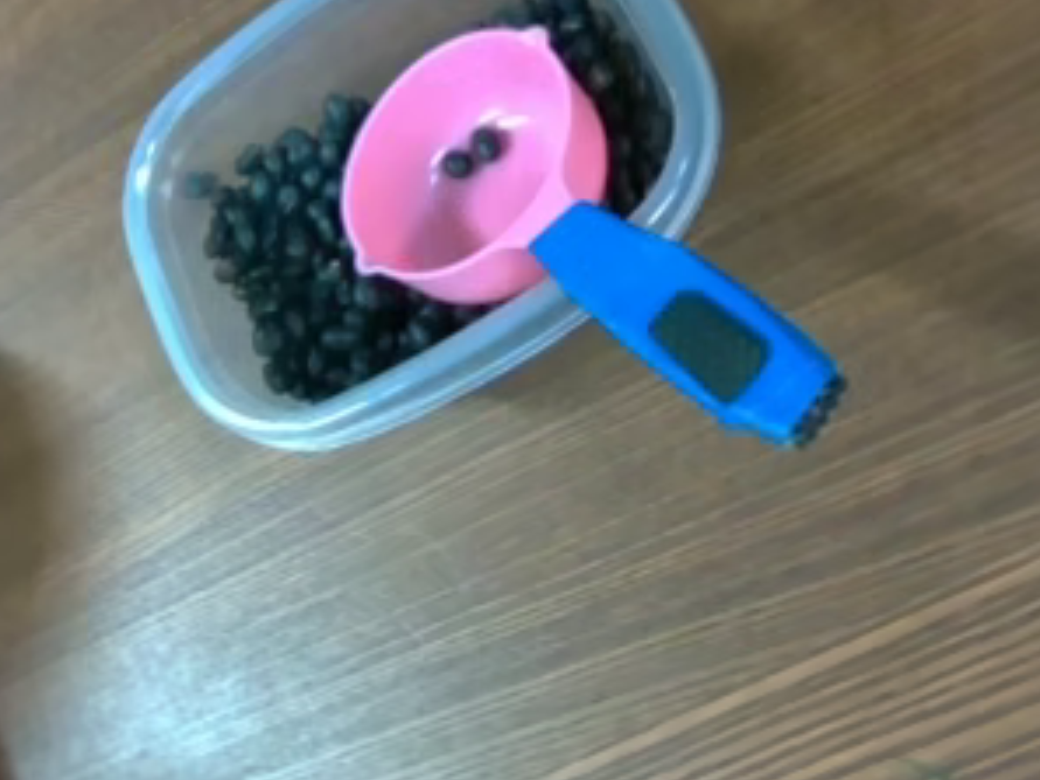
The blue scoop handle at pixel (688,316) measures twenty-five millimetres across.
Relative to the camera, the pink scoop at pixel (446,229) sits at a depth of three hundred thirty millimetres.
